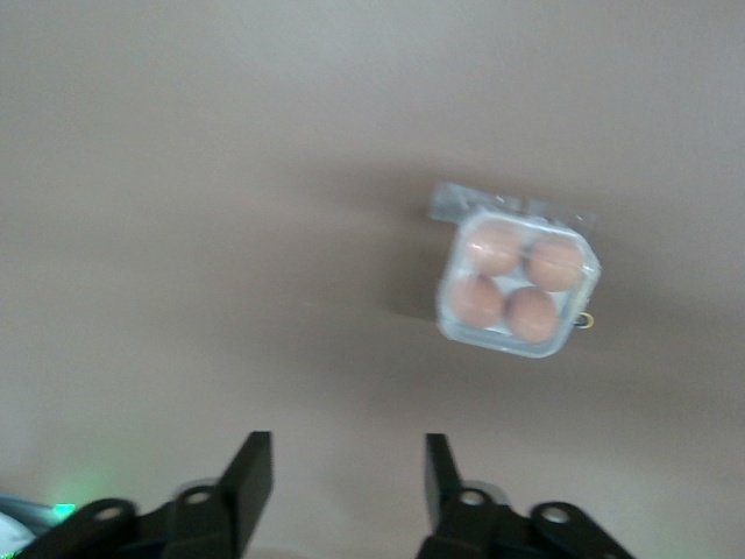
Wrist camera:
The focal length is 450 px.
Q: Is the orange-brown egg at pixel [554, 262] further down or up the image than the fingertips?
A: up
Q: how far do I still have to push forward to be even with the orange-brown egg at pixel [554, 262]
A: 17.1 cm
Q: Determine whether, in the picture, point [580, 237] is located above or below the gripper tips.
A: above
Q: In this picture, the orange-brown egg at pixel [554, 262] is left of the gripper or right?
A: right
